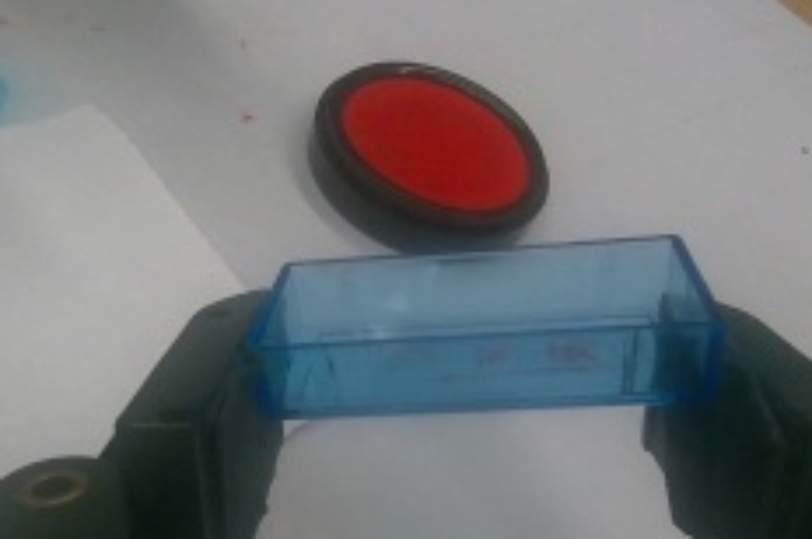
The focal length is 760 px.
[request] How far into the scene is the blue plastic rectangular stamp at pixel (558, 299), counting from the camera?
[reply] 8.8 centimetres
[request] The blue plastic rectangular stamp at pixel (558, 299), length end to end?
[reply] 4.6 centimetres
